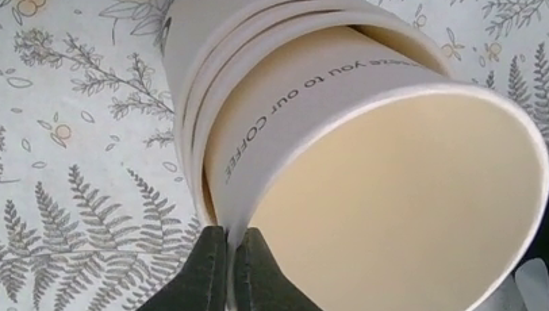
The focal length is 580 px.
Estimate the distance from the camera to the surface at <23, 235>. Give it in centimetres.
30.1
Depth estimate for the surface at <41, 27>, please. Give it in centimetres.
26.8
distance camera the surface at <68, 302>
Give it in centimetres.
32.3
Measure how far the surface at <522, 291> and the surface at <108, 208> are from each other. Give it in centimetres.
29.1
Let me know the depth of the surface at <248, 187>. Give it in centimetres.
12.8
Please report the distance between the lens and the surface at <522, 291>. Give it in centimetres.
41.5
What is the distance between the surface at <68, 302> and the surface at <41, 27>, measured point to point? Give it in centimetres.
15.4
Where along the depth axis is the surface at <473, 92>, counting from the camera? Give it in centimetres.
13.0
